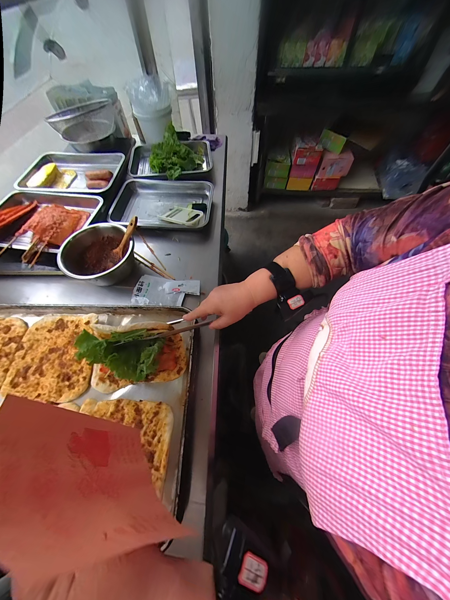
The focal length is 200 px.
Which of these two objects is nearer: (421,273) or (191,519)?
(421,273)

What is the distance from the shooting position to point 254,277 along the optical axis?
37.5 centimetres

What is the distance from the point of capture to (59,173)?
0.793 metres

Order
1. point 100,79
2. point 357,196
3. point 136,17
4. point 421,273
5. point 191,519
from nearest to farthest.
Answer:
point 421,273, point 191,519, point 136,17, point 100,79, point 357,196

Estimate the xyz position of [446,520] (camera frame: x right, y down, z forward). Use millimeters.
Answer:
(133, 133, 122)

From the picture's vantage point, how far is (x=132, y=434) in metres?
0.302

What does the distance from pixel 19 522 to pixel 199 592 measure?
0.494ft

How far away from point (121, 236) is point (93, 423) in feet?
1.745

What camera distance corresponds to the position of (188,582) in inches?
6.61

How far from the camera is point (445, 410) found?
140 millimetres

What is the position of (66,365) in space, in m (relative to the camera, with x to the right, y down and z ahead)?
(-0.340, 0.140, 0.434)

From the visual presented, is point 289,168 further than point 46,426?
Yes

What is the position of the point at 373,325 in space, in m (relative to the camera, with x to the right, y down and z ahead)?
(0.150, 0.026, 0.205)

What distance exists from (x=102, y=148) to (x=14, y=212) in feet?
1.390

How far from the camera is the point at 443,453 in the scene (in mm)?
129

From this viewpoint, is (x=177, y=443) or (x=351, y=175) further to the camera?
(x=351, y=175)

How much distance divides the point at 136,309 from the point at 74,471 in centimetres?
33.1

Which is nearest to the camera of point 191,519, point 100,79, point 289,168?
point 191,519

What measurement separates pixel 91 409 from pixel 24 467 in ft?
0.841

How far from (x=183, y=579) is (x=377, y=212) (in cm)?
46.3

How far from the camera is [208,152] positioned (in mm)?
918

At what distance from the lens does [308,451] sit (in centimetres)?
20.7

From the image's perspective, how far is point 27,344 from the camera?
1.506 feet
